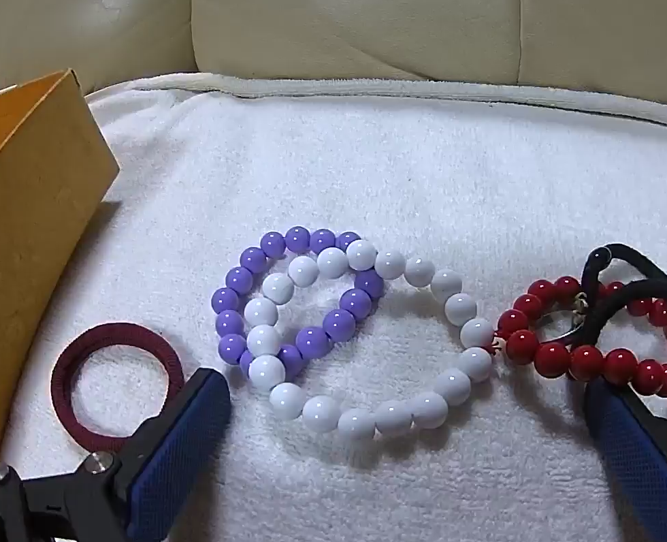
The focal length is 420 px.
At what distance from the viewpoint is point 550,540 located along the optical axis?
77 millimetres

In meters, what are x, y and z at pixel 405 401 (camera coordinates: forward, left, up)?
(0.105, -0.018, -0.035)

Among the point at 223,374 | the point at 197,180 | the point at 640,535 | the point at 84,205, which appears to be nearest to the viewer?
the point at 640,535

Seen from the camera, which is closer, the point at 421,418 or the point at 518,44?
the point at 421,418

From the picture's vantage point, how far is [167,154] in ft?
0.710

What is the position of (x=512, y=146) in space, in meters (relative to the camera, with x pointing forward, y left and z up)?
(0.186, -0.087, 0.062)

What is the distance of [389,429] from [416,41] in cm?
22.0

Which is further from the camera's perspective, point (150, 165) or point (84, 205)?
point (150, 165)

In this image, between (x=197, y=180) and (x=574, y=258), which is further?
(x=197, y=180)

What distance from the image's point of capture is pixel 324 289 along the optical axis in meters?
0.138

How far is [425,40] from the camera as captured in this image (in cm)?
22.1

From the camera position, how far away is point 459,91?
0.738 feet

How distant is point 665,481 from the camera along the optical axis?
54 mm

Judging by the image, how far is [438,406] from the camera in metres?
0.100

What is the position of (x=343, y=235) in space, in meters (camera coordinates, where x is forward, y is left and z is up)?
(0.146, -0.003, 0.012)

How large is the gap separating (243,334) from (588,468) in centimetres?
10.8

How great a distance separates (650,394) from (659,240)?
0.084m

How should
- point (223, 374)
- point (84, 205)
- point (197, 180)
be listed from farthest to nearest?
point (197, 180)
point (84, 205)
point (223, 374)

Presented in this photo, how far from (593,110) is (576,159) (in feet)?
0.232

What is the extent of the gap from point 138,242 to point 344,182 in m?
0.094

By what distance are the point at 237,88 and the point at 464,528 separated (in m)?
0.276

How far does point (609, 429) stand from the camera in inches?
3.23

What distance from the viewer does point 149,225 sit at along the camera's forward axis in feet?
0.576
